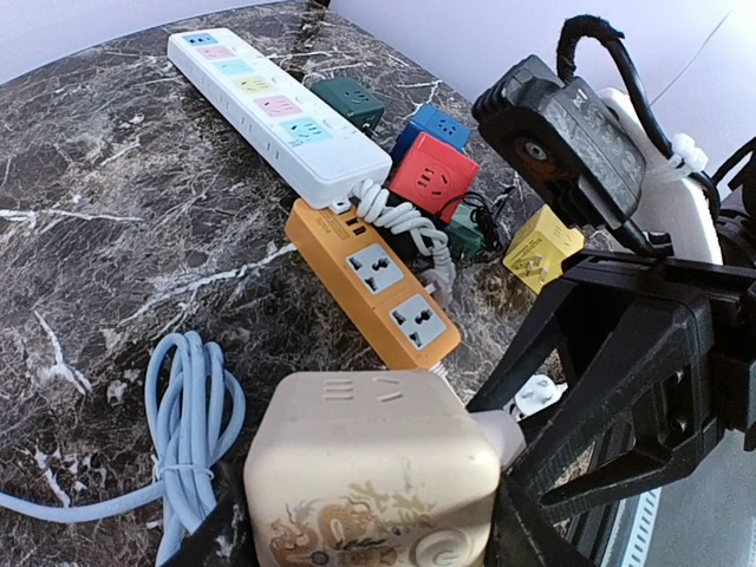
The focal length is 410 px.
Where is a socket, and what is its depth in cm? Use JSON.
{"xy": [328, 239], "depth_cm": 29.1}
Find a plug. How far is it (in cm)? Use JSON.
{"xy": [371, 469], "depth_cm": 7.5}
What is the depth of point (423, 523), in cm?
7.6
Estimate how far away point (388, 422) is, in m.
0.09
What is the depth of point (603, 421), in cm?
9.4
